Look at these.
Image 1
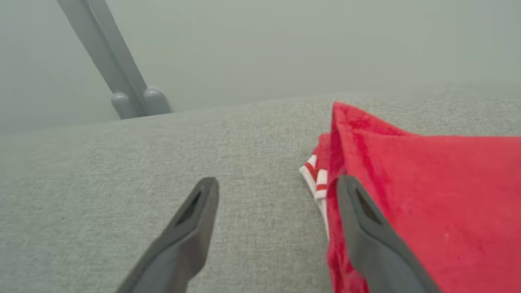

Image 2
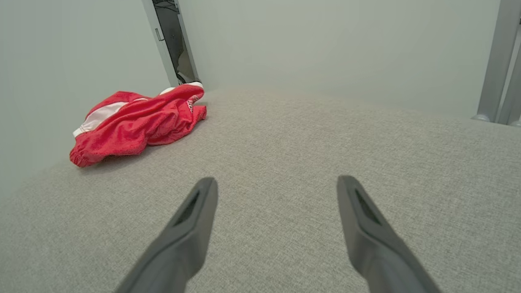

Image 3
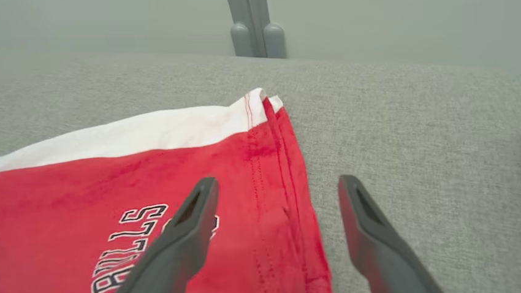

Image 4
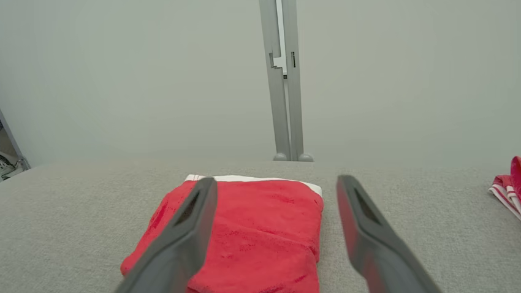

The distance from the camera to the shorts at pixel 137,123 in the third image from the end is 422 mm.
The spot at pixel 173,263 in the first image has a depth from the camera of 74 mm.
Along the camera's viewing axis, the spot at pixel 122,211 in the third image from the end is 325 mm out.
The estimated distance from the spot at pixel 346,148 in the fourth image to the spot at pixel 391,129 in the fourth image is 117 mm.
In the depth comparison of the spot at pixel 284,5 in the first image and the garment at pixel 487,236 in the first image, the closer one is the garment at pixel 487,236 in the first image.
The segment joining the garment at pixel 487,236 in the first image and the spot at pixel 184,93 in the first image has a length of 569 mm.
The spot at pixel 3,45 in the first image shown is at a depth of 550 mm.
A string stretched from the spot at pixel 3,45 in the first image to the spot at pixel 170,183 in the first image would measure 574 mm.
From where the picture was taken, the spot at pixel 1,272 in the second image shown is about 309 mm away.
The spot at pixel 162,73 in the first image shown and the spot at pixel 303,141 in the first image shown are 442 mm apart.
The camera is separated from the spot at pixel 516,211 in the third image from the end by 223 mm.
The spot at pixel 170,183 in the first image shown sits 204 mm from the camera.
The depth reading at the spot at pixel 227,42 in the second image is 1064 mm.
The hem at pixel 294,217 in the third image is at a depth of 166 mm.
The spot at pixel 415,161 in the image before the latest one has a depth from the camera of 192 mm.
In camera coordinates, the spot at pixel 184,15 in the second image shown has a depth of 1151 mm.
